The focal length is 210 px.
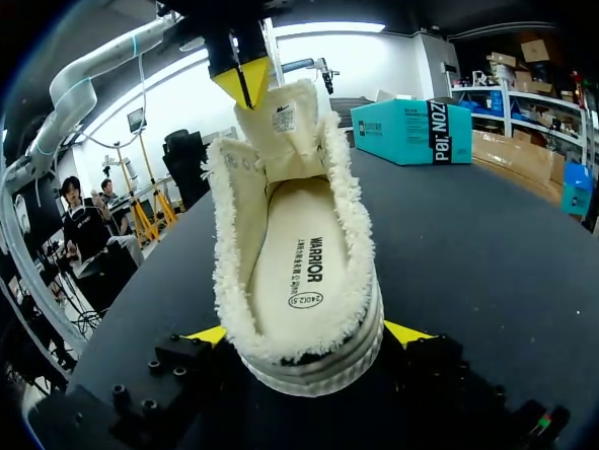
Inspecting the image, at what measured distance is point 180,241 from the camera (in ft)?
0.865

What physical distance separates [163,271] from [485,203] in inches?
16.34

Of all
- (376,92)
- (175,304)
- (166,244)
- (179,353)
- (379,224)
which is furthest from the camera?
(376,92)

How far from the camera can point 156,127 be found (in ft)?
9.131

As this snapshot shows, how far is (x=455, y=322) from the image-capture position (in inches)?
3.46

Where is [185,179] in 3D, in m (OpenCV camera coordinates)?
(-1.093, -0.456, 1.824)

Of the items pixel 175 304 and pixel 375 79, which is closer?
pixel 175 304

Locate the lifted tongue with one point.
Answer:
[288, 120]

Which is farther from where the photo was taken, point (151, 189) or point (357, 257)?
point (151, 189)

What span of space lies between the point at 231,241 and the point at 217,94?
368.5 centimetres

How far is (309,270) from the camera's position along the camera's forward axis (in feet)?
0.342

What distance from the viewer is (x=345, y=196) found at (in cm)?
9.3

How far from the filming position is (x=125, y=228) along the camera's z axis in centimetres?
250.1

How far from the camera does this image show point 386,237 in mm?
181

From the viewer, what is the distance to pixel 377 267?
148mm

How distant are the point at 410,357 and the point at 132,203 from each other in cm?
347.2

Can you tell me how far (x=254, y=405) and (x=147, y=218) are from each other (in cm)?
335.2

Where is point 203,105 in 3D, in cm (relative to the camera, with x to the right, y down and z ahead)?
(-157.0, -198.1, 284.0)
